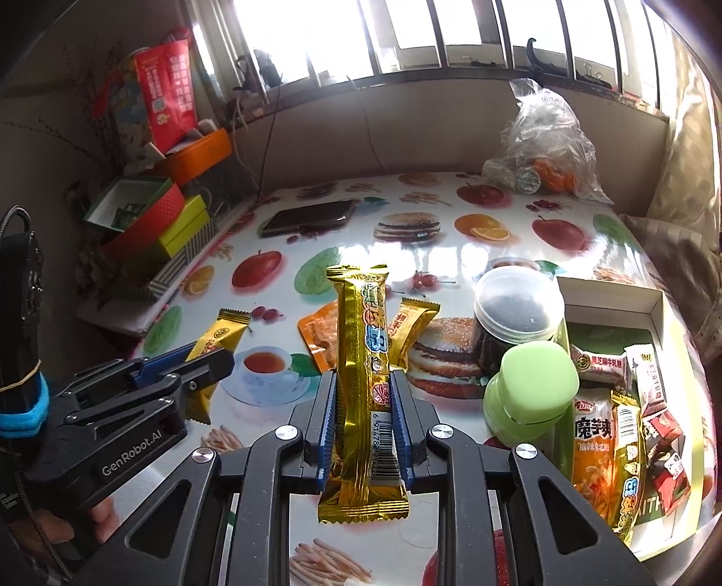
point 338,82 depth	44 centimeters
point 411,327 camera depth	23 centimeters
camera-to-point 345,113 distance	49 centimeters
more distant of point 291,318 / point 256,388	point 291,318
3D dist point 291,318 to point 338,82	51 centimeters
